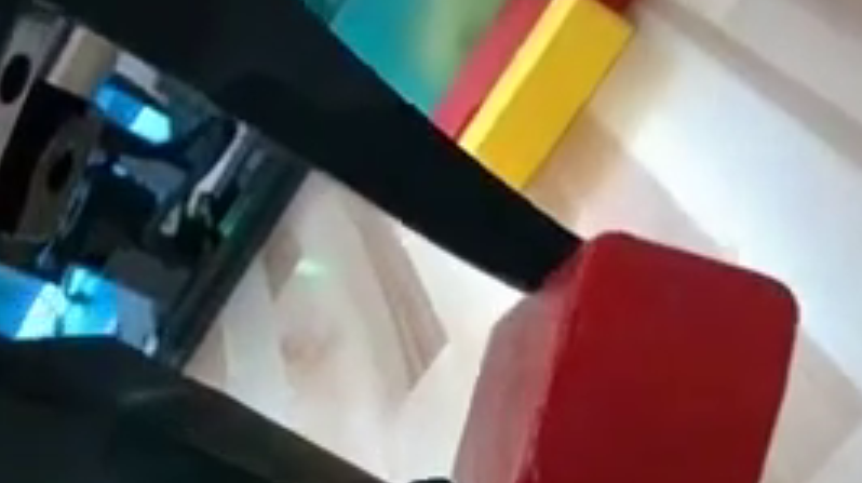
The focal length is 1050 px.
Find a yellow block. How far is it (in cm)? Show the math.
Position in the image: (575, 43)
Endpoints: (509, 63), (579, 109)
Apparent size = √((579 - 509)² + (109 - 63)²) = 84 px
Real size ≈ 2.8 cm
Depth = focal length × real size / apparent size = 1050 × 2.8 / 84 = 35.0 cm
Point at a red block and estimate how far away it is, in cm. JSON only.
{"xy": [633, 380], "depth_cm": 7.4}
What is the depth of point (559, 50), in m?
0.35
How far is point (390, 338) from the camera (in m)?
0.41
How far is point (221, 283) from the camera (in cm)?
58.7
